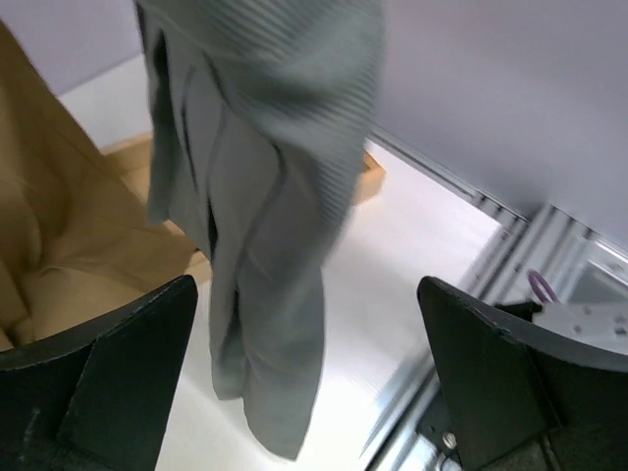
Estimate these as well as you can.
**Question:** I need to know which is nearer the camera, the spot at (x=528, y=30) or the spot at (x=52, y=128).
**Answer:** The spot at (x=52, y=128).

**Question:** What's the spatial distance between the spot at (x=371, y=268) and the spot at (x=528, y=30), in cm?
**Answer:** 35.3 centimeters.

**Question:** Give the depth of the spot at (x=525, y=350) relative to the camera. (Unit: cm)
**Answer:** 8.1 centimeters.

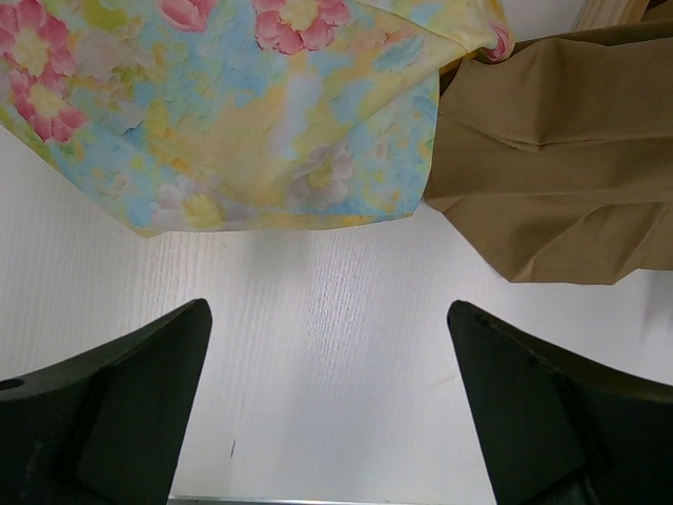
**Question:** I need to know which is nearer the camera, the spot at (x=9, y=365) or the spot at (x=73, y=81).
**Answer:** The spot at (x=73, y=81).

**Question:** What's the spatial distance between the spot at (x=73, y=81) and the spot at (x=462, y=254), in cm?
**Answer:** 27.9 centimeters.

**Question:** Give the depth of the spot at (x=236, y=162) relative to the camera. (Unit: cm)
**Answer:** 20.8 centimeters.

